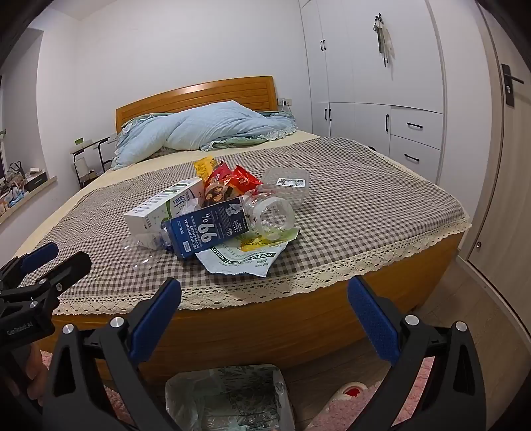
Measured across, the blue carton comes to 6 centimeters.
